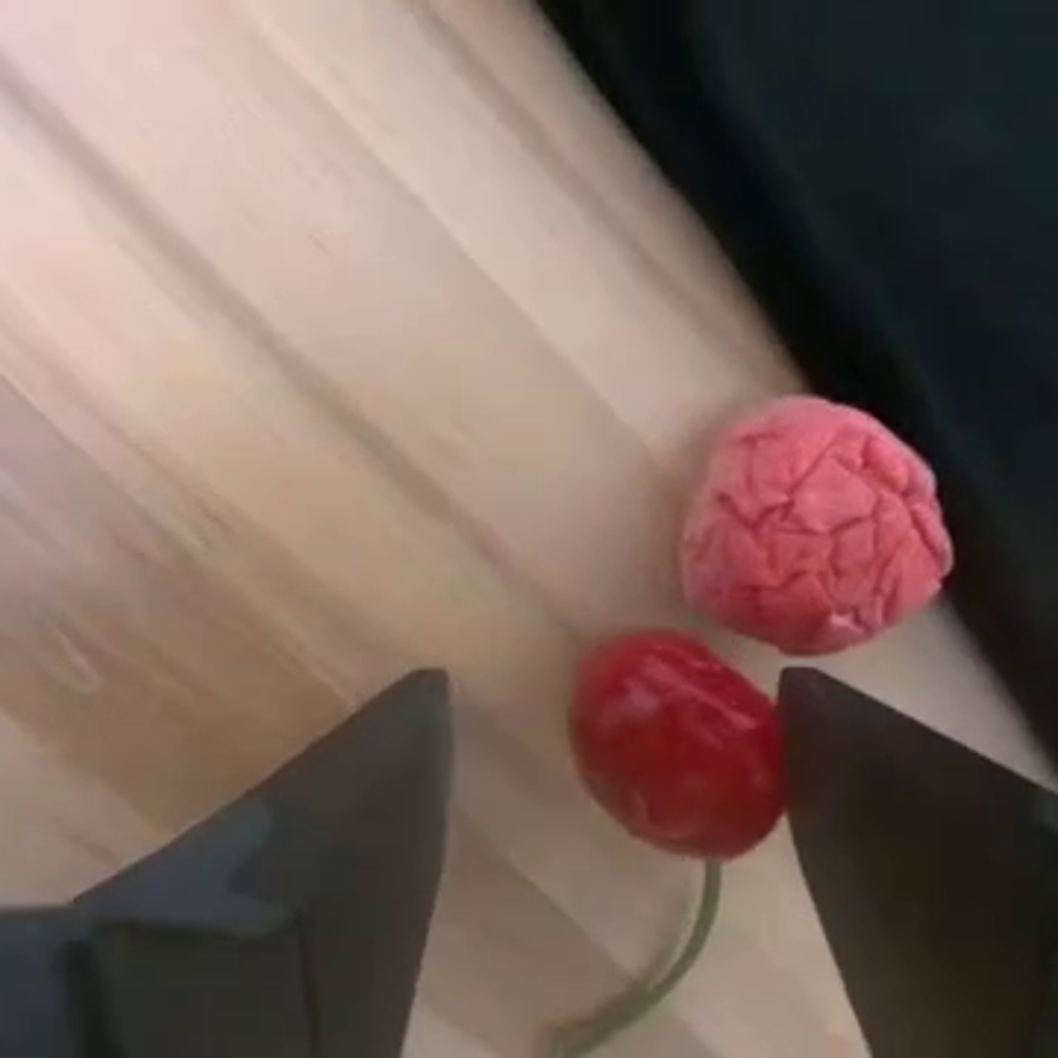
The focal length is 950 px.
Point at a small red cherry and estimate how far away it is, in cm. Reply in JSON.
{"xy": [671, 718], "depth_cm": 10.2}
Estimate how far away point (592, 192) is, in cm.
11.3
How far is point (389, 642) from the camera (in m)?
0.111
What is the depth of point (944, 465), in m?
0.112
